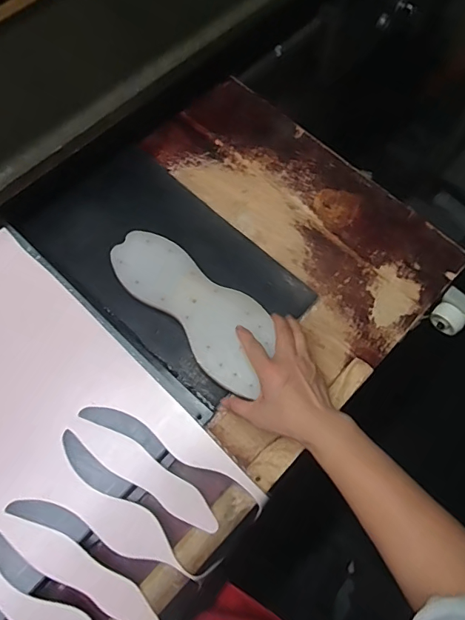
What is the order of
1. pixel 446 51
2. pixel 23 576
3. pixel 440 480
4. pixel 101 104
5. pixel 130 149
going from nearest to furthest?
pixel 23 576, pixel 101 104, pixel 130 149, pixel 440 480, pixel 446 51

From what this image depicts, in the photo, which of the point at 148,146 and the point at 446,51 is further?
the point at 446,51

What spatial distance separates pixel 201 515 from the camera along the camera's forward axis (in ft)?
1.530

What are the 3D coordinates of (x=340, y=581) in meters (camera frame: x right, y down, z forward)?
(0.287, 0.723, 1.200)

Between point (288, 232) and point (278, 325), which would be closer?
point (278, 325)

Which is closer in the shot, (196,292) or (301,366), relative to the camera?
(301,366)

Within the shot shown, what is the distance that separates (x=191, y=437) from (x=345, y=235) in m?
0.338

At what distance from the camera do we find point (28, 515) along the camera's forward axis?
464 mm

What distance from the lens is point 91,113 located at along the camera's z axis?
55.5 cm

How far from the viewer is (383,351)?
0.561 m

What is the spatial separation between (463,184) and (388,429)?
86.6 centimetres

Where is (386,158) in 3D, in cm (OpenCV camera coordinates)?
(51.2, -50.1, 149.3)

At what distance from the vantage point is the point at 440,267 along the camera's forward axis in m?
0.597

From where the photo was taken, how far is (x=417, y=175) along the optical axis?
152.9 centimetres

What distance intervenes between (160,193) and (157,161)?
57 millimetres

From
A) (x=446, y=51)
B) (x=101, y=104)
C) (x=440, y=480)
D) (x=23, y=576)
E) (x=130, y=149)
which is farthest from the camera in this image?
(x=446, y=51)

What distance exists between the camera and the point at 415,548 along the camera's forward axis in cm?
38.0

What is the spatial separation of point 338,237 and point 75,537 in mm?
480

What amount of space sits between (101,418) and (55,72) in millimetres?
386

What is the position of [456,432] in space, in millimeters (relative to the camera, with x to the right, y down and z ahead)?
(564, 308, 1135)

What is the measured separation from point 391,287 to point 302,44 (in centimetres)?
47.8

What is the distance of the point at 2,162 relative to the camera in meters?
0.523

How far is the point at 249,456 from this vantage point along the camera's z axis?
51.7 centimetres
